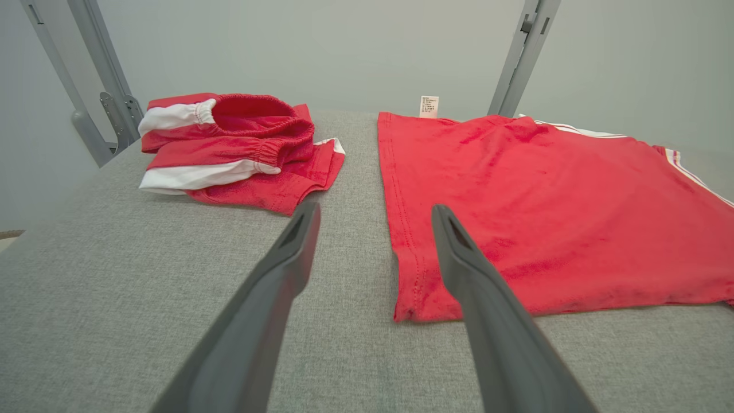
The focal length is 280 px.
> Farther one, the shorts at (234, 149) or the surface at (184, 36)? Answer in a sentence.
It's the surface at (184, 36).
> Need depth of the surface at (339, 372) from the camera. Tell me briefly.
Around 0.157 meters.
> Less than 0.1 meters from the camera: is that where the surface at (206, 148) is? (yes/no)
no
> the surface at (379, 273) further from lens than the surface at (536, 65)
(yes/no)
no
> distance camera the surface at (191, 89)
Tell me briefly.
Approximately 0.696 meters.
